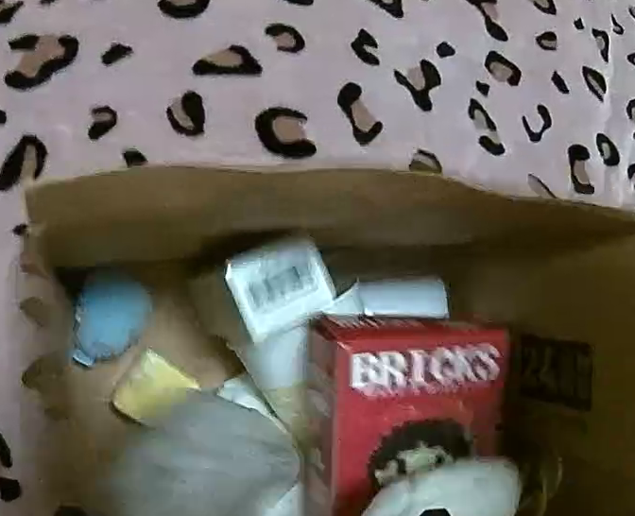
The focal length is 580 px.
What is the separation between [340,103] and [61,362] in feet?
0.665

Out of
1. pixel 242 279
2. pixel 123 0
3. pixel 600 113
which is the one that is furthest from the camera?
pixel 600 113

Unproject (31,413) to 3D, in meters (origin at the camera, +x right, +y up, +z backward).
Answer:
(-0.143, -0.075, -0.256)

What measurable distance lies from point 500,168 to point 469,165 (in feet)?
0.073

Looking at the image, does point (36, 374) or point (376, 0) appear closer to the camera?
point (36, 374)

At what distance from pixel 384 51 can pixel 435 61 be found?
3.3cm

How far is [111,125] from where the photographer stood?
0.282m

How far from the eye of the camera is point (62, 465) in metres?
0.257

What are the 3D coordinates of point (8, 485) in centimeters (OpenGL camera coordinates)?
(-15.9, -11.4, -25.0)

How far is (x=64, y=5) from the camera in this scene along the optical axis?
0.929ft

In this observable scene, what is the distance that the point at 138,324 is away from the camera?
0.263 meters

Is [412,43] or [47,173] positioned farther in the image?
[412,43]

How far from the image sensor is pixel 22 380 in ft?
0.840

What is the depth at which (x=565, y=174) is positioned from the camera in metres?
0.350

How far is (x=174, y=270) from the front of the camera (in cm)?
27.1

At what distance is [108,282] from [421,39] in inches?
9.07

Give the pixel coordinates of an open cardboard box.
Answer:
(262,217)

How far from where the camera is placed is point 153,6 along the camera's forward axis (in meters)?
0.295

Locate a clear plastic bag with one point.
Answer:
(196,473)
